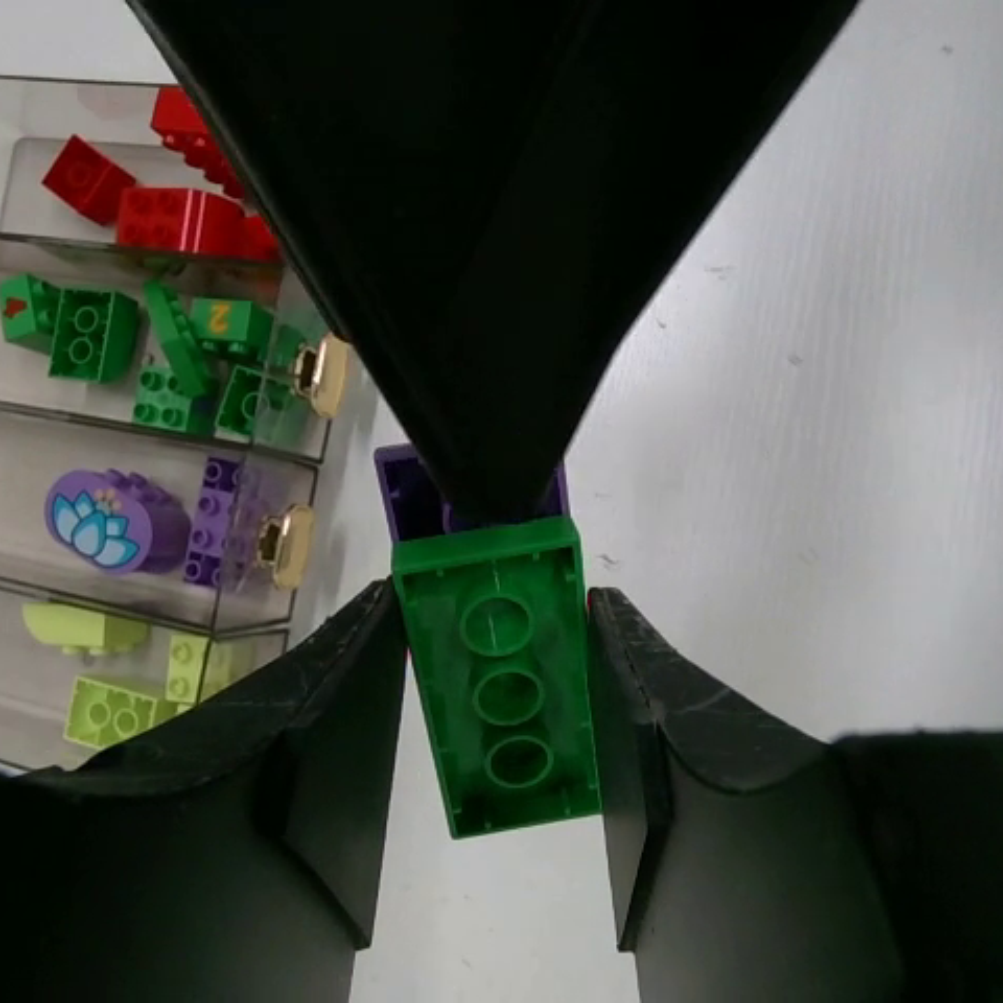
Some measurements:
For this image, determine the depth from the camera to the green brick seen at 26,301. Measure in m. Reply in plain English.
I'd say 0.406 meters.

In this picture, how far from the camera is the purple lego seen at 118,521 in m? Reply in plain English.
Around 0.386 meters.

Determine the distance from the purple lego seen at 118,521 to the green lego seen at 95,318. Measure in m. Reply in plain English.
It's about 0.107 meters.

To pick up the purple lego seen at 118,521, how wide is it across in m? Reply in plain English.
I'd put it at 0.065 meters.

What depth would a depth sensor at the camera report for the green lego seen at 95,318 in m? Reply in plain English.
Roughly 0.408 meters from the viewpoint.

